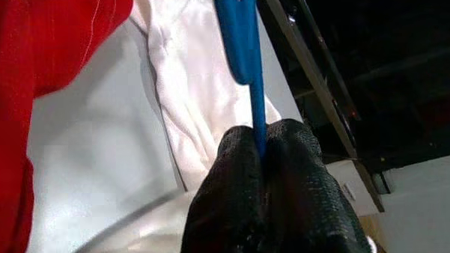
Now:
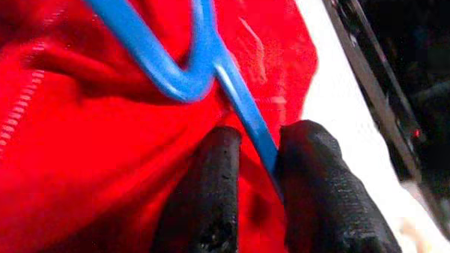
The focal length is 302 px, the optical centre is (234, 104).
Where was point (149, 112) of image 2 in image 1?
out of view
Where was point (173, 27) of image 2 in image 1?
out of view
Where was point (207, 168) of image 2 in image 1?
on the gripper
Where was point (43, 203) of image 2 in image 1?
out of view
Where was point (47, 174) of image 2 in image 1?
out of view
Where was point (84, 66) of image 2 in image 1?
out of view
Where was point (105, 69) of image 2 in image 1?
out of view
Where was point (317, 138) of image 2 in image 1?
on the gripper
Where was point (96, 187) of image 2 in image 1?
out of view
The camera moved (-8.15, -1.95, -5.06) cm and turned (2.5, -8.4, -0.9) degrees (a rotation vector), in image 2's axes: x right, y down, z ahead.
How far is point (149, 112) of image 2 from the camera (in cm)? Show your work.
Same point in image 1: out of view, so can't triangulate
Depth ≈ 8.5 cm
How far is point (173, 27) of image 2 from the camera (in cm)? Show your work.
Same point in image 1: out of view, so can't triangulate
Depth ≈ 8.8 cm
